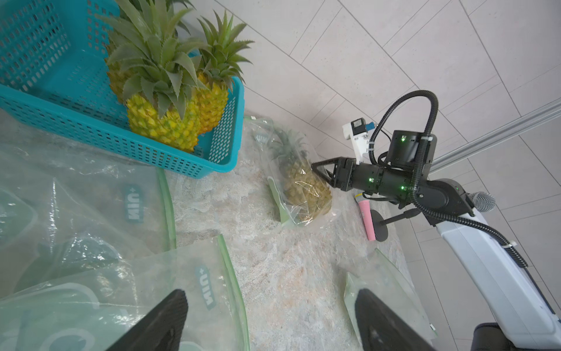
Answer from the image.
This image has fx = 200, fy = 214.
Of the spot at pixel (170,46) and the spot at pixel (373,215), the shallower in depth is the spot at pixel (170,46).
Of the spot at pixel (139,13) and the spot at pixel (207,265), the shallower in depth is the spot at pixel (139,13).
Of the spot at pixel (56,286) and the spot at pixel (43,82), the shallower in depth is the spot at pixel (56,286).
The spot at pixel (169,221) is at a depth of 34.1 centimetres.
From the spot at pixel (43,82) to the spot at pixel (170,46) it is 26.4 centimetres.
